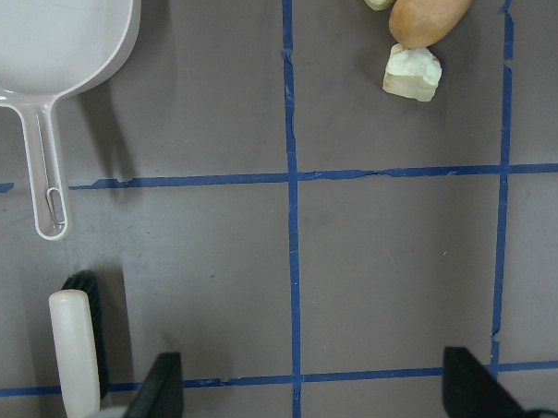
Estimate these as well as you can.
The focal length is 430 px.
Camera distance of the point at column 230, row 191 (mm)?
Close to 472 millimetres.
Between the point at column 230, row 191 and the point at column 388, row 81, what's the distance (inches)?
Looks like 8.0 inches.
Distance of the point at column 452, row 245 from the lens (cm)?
It's 49.1 centimetres away.
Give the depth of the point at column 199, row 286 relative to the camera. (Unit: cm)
I'd say 48.7 centimetres.
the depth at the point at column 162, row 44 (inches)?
Close to 17.5 inches.
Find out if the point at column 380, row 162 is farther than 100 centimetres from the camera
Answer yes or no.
no
